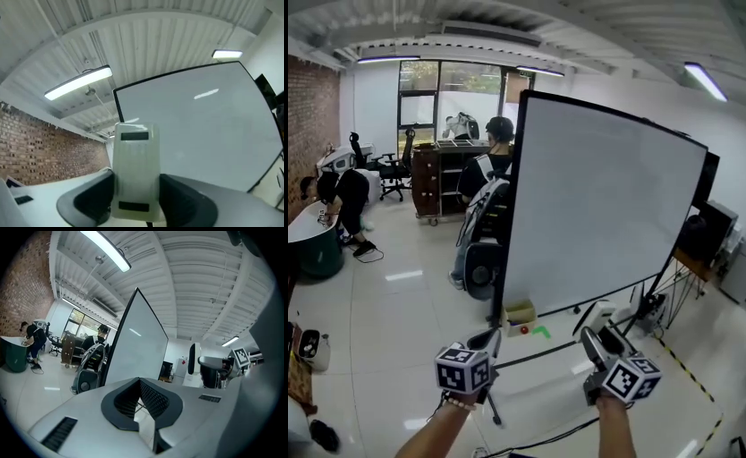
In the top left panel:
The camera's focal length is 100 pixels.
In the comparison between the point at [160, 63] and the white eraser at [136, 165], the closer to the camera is the white eraser at [136, 165].
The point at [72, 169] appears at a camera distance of 1.96 m.
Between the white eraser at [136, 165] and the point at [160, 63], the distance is 2.40 m.
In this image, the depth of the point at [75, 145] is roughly 2.57 m.
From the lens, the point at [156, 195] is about 0.08 m away.
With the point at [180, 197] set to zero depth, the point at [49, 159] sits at 1.33 m.
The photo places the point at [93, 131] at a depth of 3.77 m.
